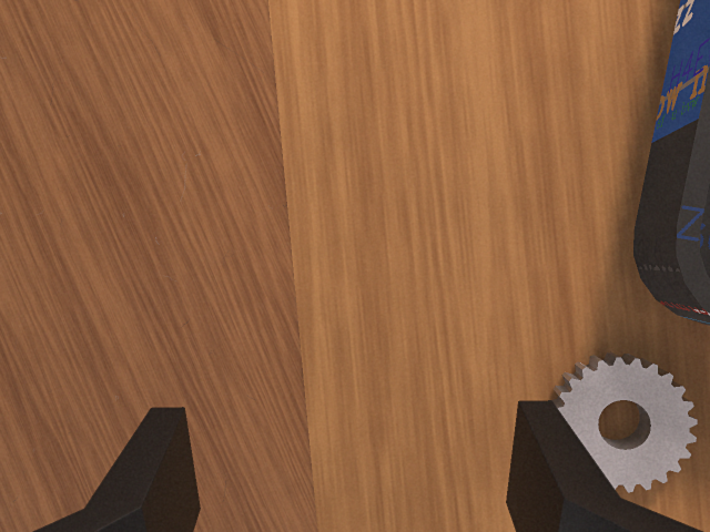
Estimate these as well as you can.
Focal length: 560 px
Of the spot at pixel 257,284 and the spot at pixel 631,391, which one is farther from the camera? The spot at pixel 257,284.
What's the depth to the gear at 652,429? 16.5 centimetres.
Work out how far the spot at pixel 610,119 is from the camera's viewpoint. 17.3 centimetres.
Give the depth of the spot at pixel 335,40 relative to the camera. 18.5 centimetres.
